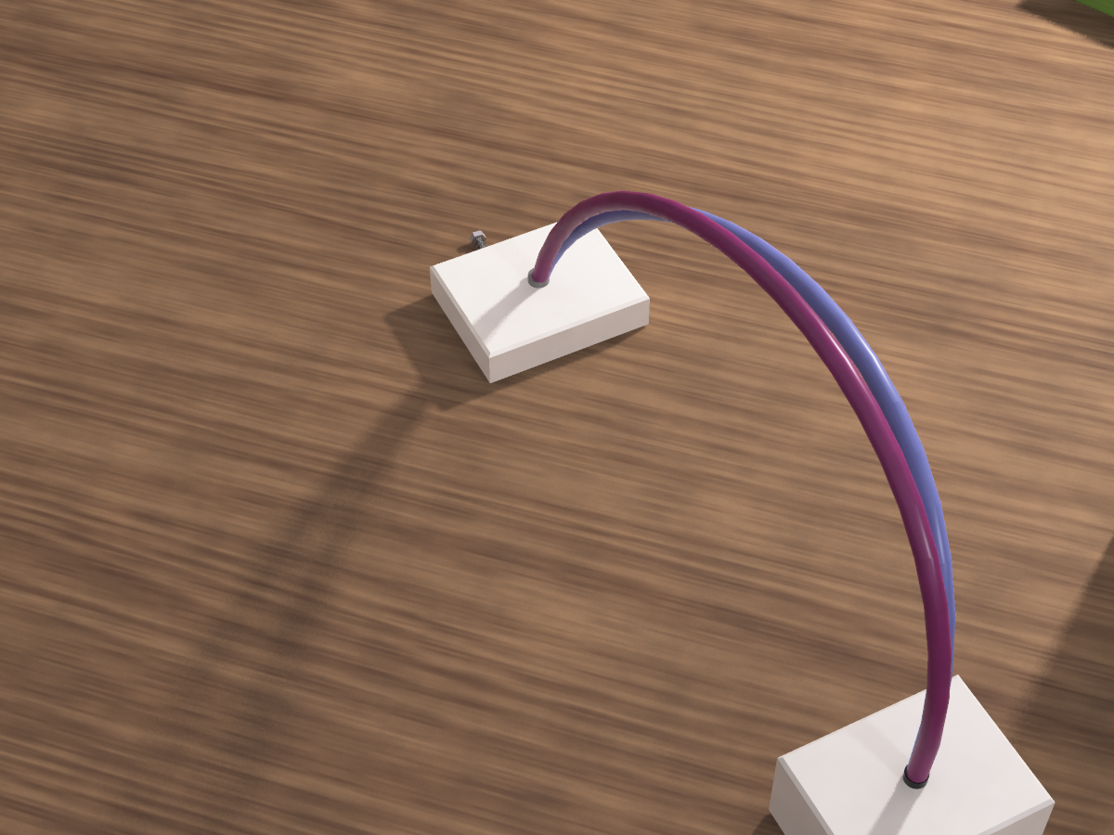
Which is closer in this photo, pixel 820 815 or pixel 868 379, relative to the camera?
pixel 868 379

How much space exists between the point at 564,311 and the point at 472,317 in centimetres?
5.7

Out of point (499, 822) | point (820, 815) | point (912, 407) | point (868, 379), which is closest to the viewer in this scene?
point (868, 379)

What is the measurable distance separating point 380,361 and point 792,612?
1.010 ft

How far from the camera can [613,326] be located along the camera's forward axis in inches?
45.83

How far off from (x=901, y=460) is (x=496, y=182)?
1.748 feet

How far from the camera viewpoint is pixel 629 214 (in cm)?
103.6

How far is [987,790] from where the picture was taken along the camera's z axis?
0.902 meters

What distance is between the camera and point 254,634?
1030mm

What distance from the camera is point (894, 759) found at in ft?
2.996

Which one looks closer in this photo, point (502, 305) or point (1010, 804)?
point (1010, 804)

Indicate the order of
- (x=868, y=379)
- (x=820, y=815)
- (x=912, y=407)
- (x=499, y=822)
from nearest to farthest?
1. (x=868, y=379)
2. (x=820, y=815)
3. (x=499, y=822)
4. (x=912, y=407)

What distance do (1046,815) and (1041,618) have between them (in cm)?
15.4

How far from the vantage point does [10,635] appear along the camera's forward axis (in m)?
1.030

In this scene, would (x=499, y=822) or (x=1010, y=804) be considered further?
(x=499, y=822)

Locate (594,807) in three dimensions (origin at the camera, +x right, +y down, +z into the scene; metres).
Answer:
(0.019, 0.201, 0.959)

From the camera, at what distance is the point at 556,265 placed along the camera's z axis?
3.866ft

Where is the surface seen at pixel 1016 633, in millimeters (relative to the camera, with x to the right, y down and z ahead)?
(253, 119, 1028)

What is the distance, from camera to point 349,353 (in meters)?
1.167

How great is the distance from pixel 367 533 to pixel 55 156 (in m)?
0.405

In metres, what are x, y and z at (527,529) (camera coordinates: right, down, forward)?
(-0.017, 0.065, 1.076)

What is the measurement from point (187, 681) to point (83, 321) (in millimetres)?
289

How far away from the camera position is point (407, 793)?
38.00 inches
